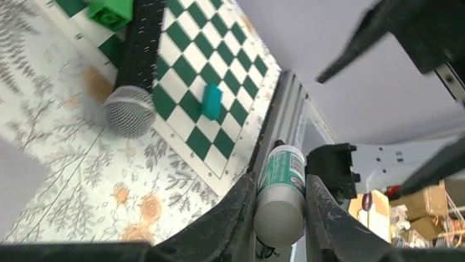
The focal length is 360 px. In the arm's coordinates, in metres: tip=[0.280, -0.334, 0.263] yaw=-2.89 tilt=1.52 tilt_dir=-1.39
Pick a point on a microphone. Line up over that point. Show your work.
Microphone: at (130, 109)
Where the gripper would land: (280, 183)
Error right in the image ~ 0.029 m, after correcting for the viewing angle (in raw pixels, the point is left of the landing spot)
Error up in the image ~ 0.152 m
Image right, in the arm's axes = (cos(yaw), sin(yaw)) = (cos(-2.89), sin(-2.89)) = (-0.969, -0.249)
Image up, in the arm's axes = (-sin(yaw), cos(yaw)) = (0.249, -0.969)
Move = error right * image right + error up * image up = 0.029 * (-0.969, -0.249) + 0.152 * (0.249, -0.969) = (0.010, -0.155) m
Goal = tip + move = (0.280, -0.334) + (0.010, -0.155) = (0.290, -0.489) m
Length of the move = sqrt(0.010**2 + (-0.155)**2) = 0.155 m
Lined up to begin with (within 0.02 m)? 0.155 >= 0.02, so no
